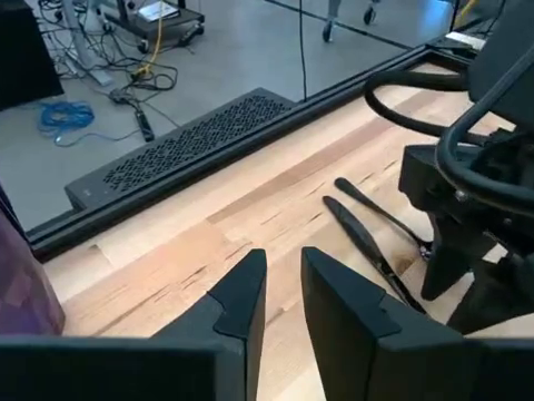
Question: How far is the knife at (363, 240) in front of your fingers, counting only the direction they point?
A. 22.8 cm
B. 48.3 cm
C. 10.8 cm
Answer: A

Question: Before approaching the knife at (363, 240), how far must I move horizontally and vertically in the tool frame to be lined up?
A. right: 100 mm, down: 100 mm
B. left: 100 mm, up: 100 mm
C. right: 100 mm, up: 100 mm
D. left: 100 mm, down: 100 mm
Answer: A

